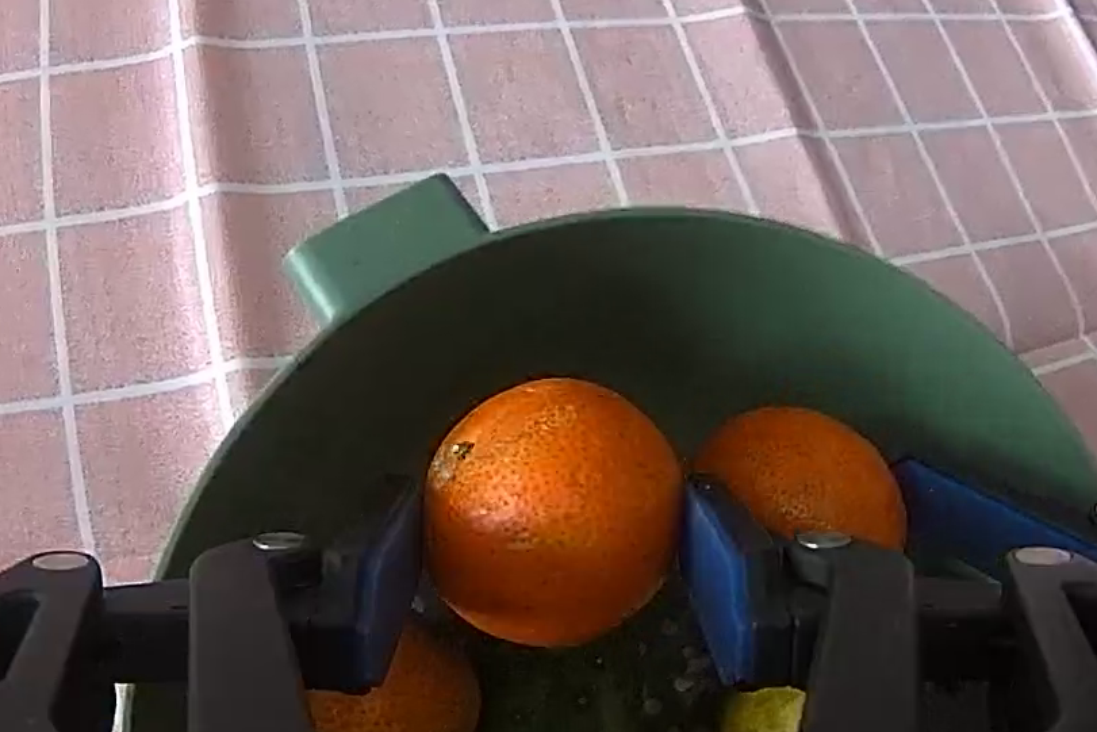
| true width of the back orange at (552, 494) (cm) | 3.5 |
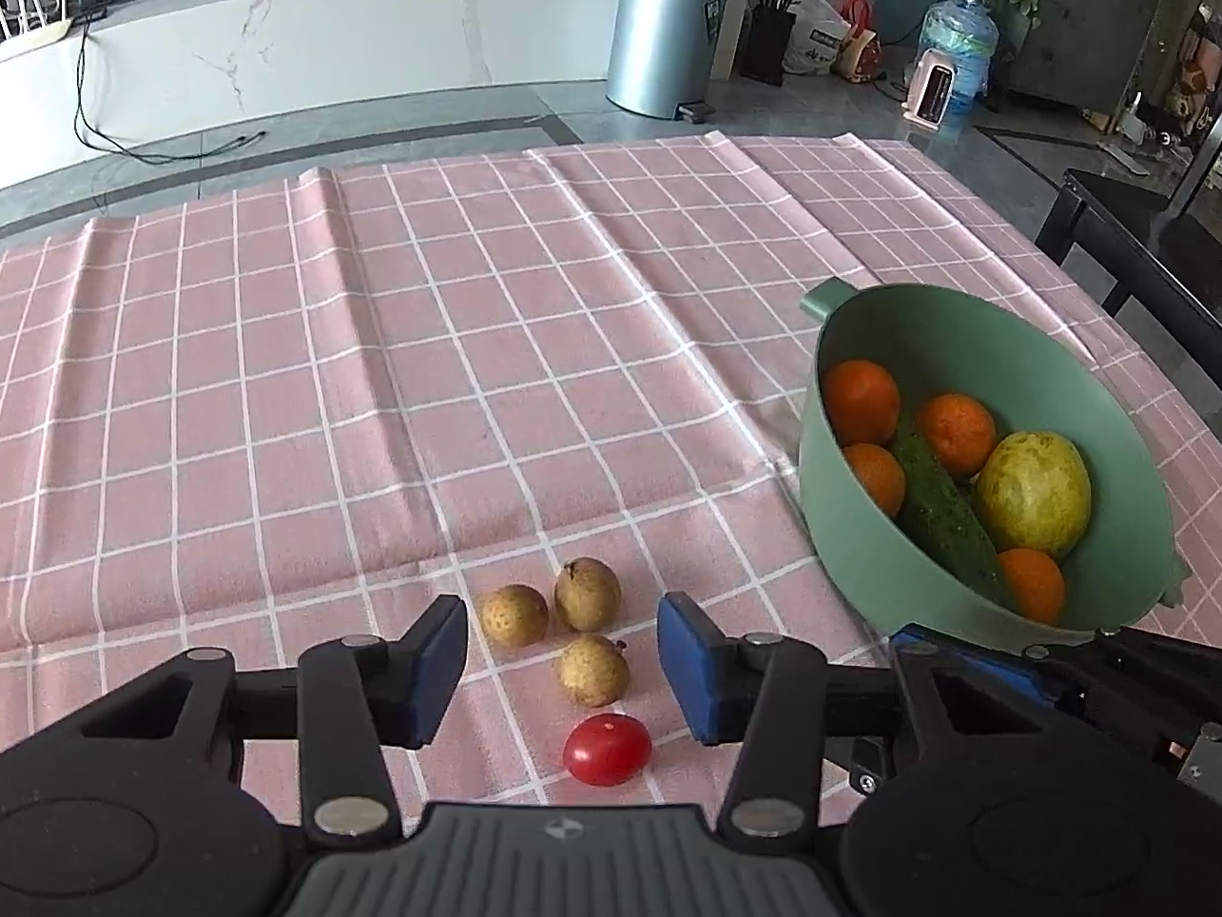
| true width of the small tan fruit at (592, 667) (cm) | 2.3 |
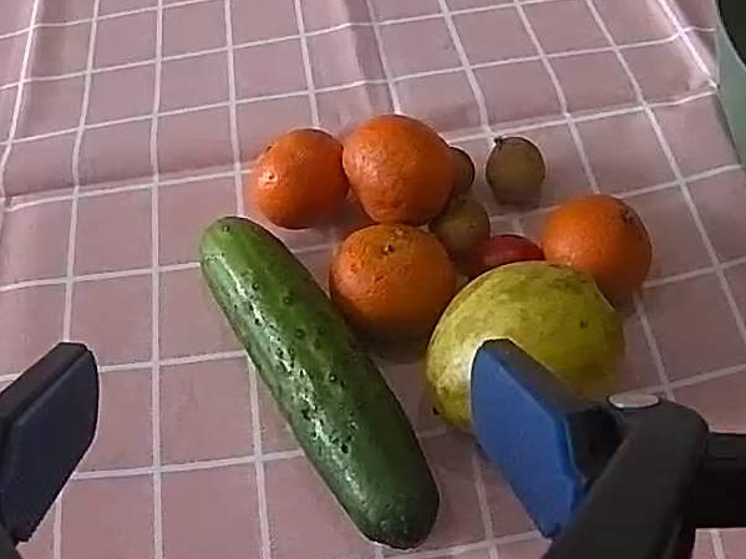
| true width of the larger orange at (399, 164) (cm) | 4.4 |
